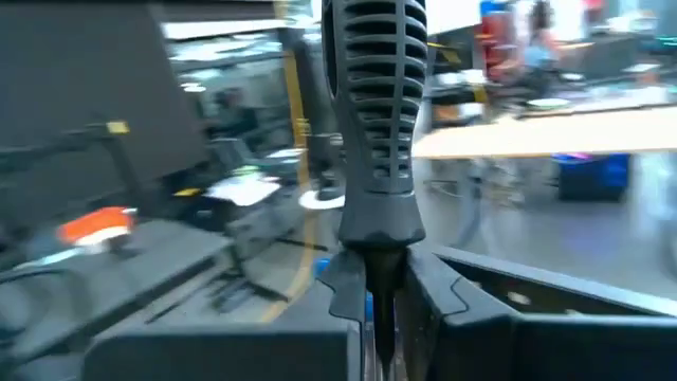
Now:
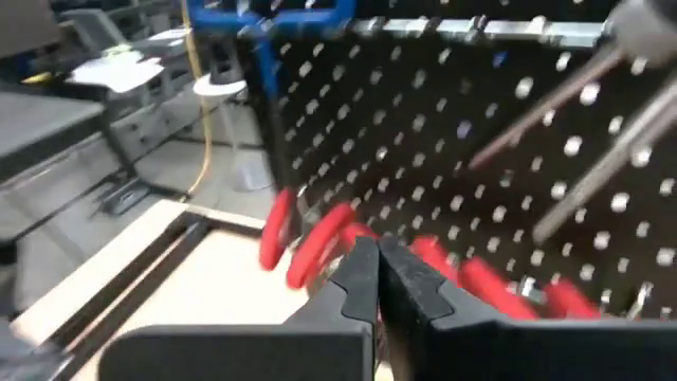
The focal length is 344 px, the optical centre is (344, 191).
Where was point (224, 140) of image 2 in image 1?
[320, 244]
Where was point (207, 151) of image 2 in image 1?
[305, 255]
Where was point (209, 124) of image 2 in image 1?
[309, 228]
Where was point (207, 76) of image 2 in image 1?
[314, 192]
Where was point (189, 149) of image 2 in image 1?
[291, 251]
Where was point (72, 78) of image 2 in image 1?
[208, 193]
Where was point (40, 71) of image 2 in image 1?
[187, 187]
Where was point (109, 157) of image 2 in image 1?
[224, 256]
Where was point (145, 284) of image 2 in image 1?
out of view
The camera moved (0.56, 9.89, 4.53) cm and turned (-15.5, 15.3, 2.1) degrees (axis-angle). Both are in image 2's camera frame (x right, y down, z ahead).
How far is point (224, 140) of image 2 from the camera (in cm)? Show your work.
Same point in image 1: (320, 244)
Lens distortion: small
Corrected for the turn = (320, 244) rotated by (15.5, -15.3, -2.1) degrees = (224, 153)
Parallax in y = 153 - 140 = 13 px
Pixels from centre = 153 - 191 = -38 px
Depth = (focal length * move down - pixels from centre * move ahead) / parallax = (344 * 9.89 - (-38) * 4.53) / 13 = (3402.16 - (-172.14)) / 13 = 3574.3 / 13 = 274.9 cm
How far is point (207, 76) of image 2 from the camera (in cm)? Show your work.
Same point in image 1: (314, 192)
Lens distortion: small
Corrected for the turn = (314, 192) rotated by (15.5, -15.3, -2.1) degrees = (211, 96)
Parallax in y = 96 - 76 = 20 px
Pixels from centre = 96 - 191 = -95 px
Depth = (focal length * move down - pixels from centre * move ahead) / parallax = (344 * 9.89 - (-95) * 4.53) / 20 = (3402.16 - (-430.35)) / 20 = 3832.51 / 20 = 191.6 cm
